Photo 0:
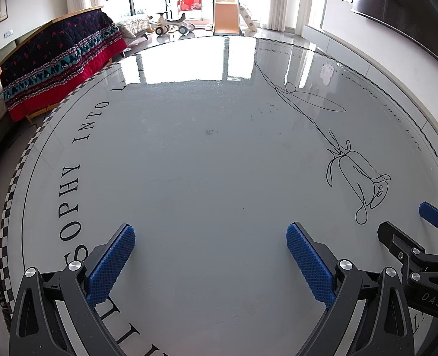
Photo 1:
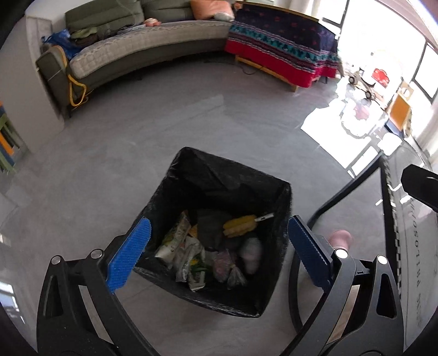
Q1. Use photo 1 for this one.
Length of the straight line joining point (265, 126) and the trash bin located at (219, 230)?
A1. 62.6cm.

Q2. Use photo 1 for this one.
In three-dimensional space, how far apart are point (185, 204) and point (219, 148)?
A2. 33.8cm.

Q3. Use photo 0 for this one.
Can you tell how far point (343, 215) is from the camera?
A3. 12.5cm.

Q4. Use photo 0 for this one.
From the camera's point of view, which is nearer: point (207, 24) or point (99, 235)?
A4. Point (99, 235).

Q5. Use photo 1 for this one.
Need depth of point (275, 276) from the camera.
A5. 28.8cm.

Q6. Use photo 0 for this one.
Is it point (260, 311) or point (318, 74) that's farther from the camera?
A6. Point (318, 74).

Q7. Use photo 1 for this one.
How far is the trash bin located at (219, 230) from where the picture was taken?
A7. 49.8cm.

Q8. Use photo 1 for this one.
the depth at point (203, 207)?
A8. 52.4cm.

